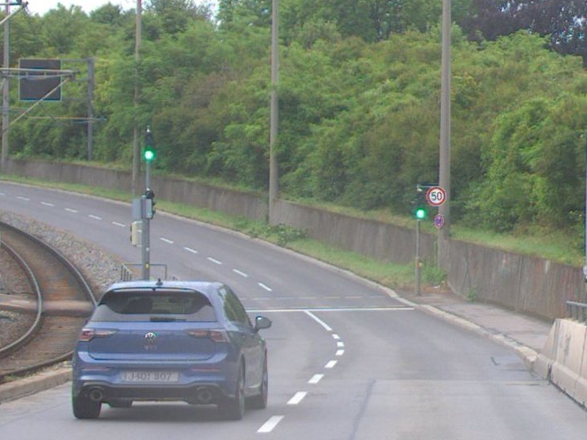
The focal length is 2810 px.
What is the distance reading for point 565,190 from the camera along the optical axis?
74.8 metres

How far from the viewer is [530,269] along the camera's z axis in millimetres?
76620

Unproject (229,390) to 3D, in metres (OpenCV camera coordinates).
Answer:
(-0.65, 1.70, 28.31)

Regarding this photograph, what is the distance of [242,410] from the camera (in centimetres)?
2819

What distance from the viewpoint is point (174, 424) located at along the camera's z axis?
26.8 m

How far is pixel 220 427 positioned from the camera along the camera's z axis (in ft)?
89.0

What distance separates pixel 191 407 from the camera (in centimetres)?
2987

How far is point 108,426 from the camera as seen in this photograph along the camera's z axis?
26594mm

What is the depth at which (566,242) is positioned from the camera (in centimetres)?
7230

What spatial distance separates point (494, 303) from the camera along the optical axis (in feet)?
246
